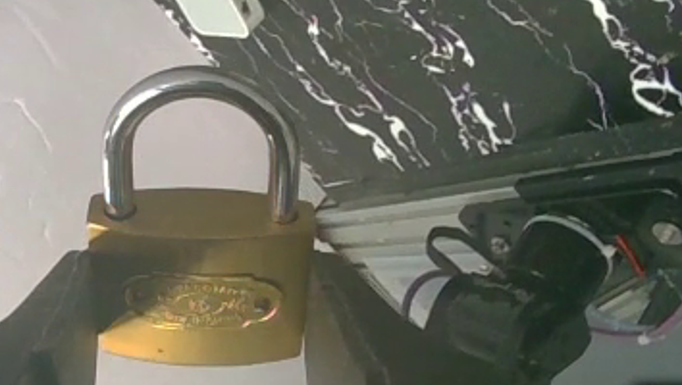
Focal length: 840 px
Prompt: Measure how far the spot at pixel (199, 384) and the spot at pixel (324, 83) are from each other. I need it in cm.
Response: About 32 cm.

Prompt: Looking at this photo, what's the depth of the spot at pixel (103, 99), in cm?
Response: It's about 77 cm away.

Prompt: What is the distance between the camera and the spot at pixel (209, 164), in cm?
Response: 82 cm from the camera.

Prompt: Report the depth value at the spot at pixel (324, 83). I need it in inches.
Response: That's 27 in.

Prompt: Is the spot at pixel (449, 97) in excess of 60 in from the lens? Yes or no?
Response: No.

